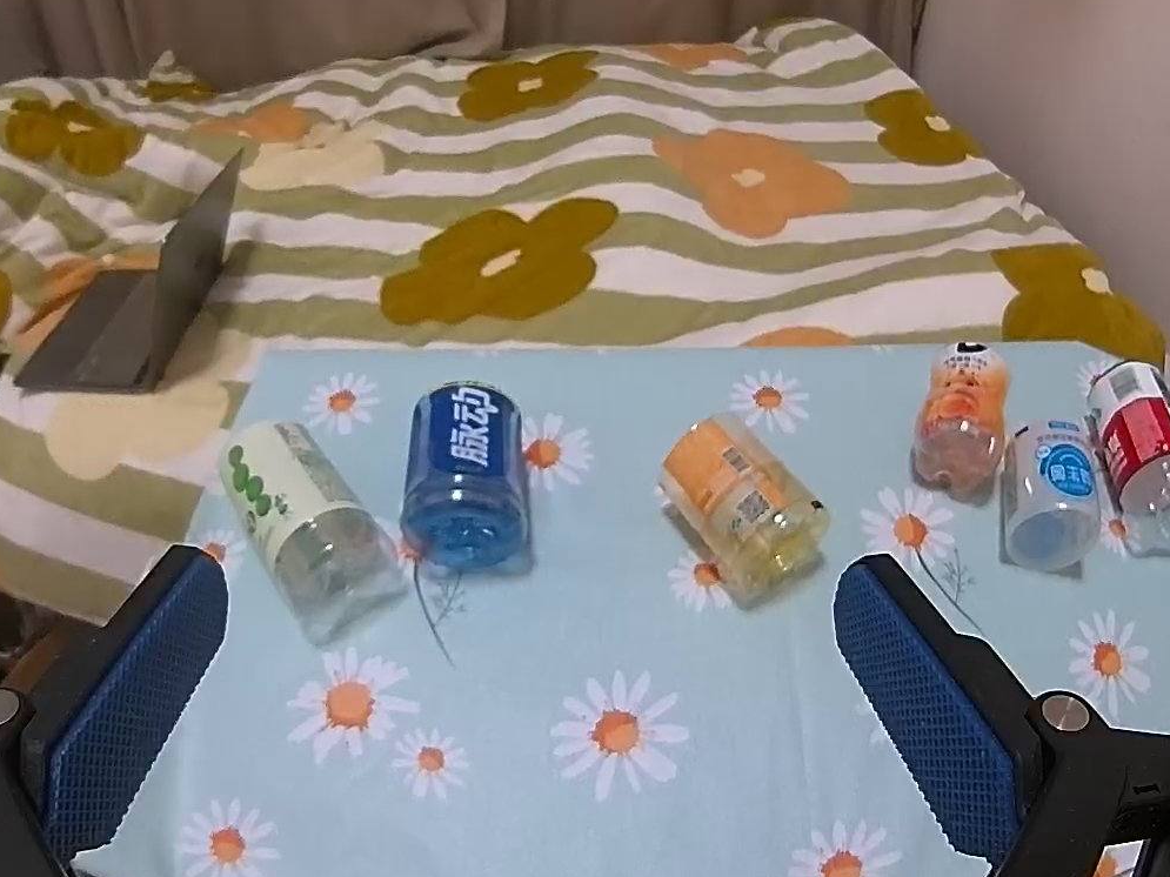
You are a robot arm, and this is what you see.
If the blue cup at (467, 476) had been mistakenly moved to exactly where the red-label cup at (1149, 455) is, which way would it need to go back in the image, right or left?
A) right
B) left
B) left
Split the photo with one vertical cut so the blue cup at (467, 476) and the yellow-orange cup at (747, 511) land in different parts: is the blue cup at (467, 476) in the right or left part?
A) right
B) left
B) left
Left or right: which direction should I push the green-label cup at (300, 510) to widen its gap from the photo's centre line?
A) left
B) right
A) left
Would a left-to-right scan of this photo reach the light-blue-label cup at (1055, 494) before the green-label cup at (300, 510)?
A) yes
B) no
B) no
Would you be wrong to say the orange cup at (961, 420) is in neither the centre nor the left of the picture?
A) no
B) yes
A) no
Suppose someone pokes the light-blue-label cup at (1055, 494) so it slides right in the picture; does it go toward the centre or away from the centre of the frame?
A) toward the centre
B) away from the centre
B) away from the centre
